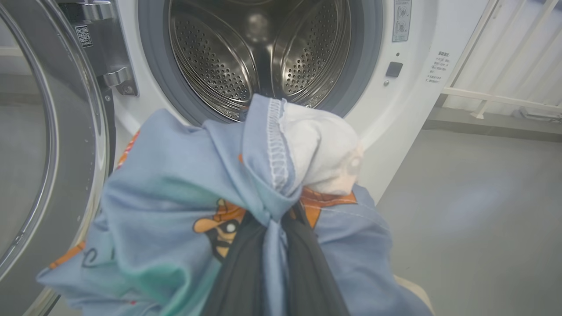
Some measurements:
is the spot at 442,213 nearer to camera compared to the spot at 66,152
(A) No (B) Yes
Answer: A
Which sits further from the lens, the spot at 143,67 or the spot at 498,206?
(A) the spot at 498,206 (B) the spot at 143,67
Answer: A
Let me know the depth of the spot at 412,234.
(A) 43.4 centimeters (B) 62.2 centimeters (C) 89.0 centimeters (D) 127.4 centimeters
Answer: B
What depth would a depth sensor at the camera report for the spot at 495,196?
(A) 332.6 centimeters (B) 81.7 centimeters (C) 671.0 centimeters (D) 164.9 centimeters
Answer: B
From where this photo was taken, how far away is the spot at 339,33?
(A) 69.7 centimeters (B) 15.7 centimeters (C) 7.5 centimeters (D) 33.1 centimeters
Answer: D
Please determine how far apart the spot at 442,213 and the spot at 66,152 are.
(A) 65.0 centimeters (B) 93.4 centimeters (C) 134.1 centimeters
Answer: B
